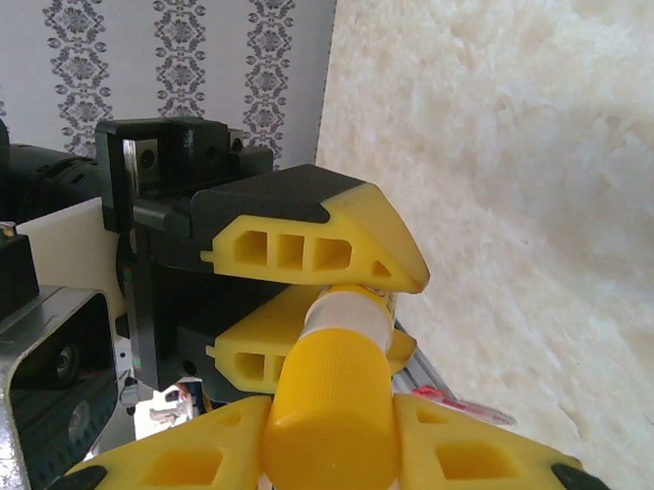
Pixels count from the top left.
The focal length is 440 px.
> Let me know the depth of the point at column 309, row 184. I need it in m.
roughly 0.140 m
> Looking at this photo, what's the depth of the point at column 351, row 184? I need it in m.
roughly 0.144 m
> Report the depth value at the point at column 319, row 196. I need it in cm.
roughly 12.7 cm
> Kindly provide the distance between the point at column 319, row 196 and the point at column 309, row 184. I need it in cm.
roughly 1.4 cm
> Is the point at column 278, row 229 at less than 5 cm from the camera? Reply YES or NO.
NO
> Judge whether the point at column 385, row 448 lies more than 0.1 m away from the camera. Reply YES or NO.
NO
